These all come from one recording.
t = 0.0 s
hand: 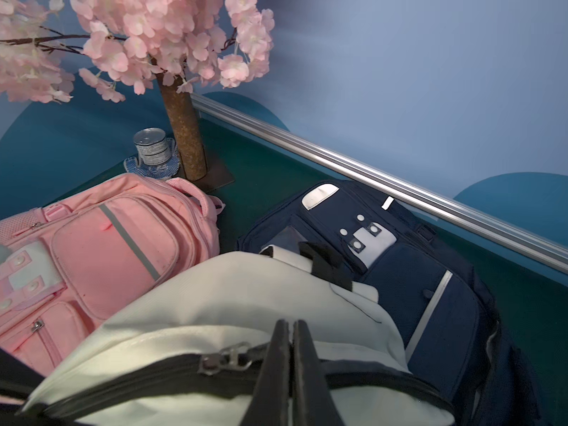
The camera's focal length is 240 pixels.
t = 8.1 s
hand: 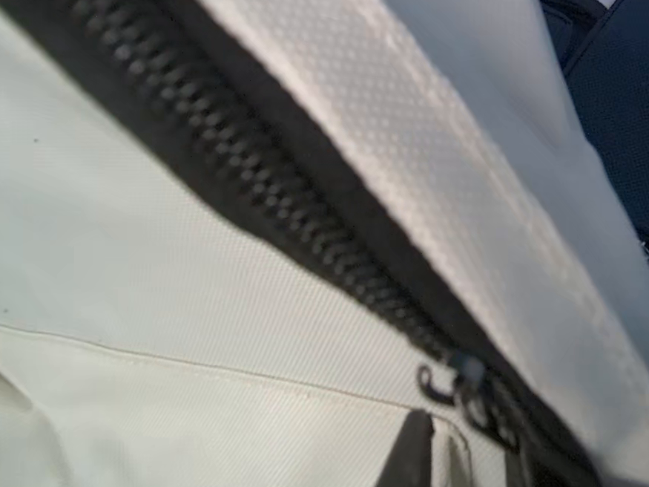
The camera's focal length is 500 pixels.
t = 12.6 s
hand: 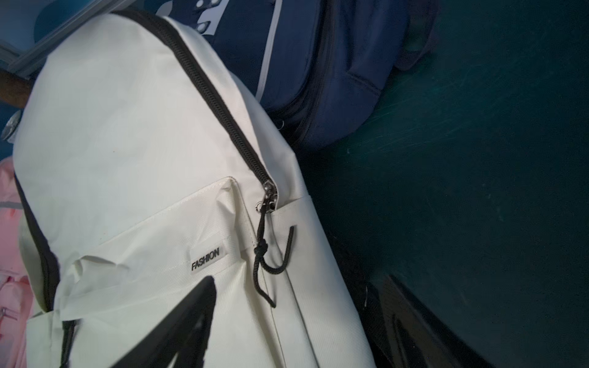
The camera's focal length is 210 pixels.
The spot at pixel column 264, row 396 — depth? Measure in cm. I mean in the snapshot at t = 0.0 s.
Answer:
6.4 centimetres
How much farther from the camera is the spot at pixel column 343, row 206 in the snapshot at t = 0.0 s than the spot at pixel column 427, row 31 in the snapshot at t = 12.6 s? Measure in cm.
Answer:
31.6 centimetres
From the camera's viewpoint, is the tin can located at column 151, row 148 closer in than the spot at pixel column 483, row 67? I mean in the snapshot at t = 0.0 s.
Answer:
no
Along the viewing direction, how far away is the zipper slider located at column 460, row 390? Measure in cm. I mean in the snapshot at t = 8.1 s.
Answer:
7.3 centimetres
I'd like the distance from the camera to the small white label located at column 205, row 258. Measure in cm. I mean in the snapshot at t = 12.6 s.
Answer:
18.0 centimetres
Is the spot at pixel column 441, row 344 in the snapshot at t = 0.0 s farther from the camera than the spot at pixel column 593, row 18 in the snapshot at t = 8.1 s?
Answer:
yes
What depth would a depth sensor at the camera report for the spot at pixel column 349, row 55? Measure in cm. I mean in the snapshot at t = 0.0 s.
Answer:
46.2 centimetres
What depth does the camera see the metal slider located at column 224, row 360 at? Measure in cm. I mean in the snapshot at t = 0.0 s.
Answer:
10.7 centimetres
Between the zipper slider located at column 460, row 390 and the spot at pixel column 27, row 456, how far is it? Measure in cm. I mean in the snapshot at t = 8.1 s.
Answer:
19.3 centimetres
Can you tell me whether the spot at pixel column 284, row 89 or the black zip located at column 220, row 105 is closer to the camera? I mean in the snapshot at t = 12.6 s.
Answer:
the black zip located at column 220, row 105
